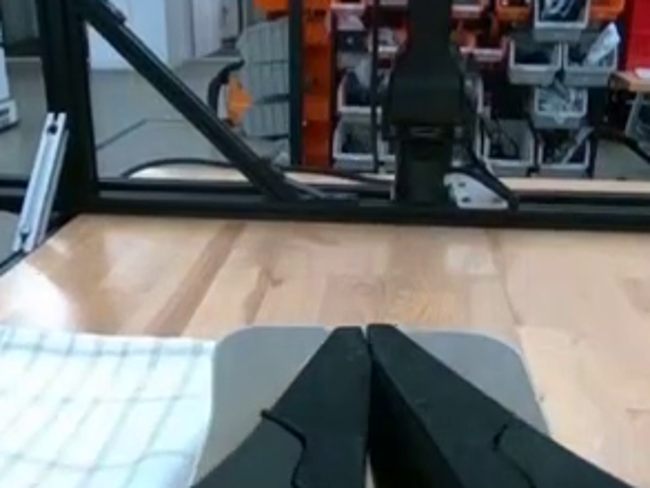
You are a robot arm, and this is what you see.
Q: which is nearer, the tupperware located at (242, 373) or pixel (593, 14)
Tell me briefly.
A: Pretty sure it's the tupperware located at (242, 373).
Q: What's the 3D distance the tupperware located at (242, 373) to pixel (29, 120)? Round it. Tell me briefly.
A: That's roughly 3.8 m.
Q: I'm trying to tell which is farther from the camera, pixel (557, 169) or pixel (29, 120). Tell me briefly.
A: Pixel (29, 120) is farther.
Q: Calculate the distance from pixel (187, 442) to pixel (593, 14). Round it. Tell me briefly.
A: Approximately 2.0 m.
